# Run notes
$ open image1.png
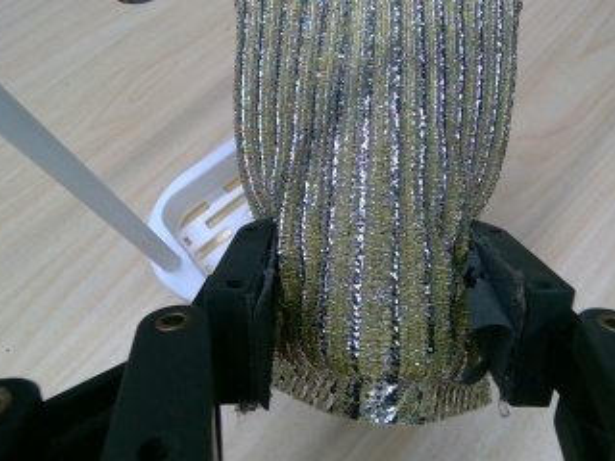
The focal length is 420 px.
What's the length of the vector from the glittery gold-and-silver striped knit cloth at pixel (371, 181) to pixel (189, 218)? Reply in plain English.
Taking depth into account, the glittery gold-and-silver striped knit cloth at pixel (371, 181) and pixel (189, 218) are 11.9 centimetres apart.
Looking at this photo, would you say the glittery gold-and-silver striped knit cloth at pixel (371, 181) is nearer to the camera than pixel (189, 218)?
Yes.
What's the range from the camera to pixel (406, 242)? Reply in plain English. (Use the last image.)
Measured from the camera, pixel (406, 242) is 8.2 centimetres away.
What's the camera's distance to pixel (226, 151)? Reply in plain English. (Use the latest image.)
Pixel (226, 151) appears at a camera distance of 18.1 centimetres.
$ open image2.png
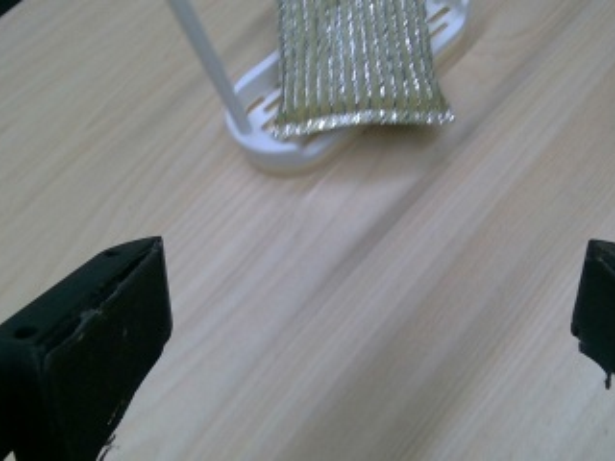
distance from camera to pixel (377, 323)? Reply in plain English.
Measured from the camera, pixel (377, 323) is 20.0 centimetres away.
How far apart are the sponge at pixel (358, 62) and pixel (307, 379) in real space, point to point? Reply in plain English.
The straight-line distance between the sponge at pixel (358, 62) and pixel (307, 379) is 16.7 centimetres.
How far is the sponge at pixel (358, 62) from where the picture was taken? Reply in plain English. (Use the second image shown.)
By my estimate, the sponge at pixel (358, 62) is 22.5 centimetres from the camera.
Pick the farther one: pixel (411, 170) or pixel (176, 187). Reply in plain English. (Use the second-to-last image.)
Seen from the camera, of pixel (411, 170) and pixel (176, 187) the further one is pixel (176, 187).
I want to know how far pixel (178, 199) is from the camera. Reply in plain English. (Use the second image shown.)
The distance between the camera and pixel (178, 199) comes out to 25.3 centimetres.
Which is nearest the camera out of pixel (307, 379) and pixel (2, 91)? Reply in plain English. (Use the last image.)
From the camera's viewpoint, the closer of pixel (307, 379) and pixel (2, 91) is pixel (307, 379).
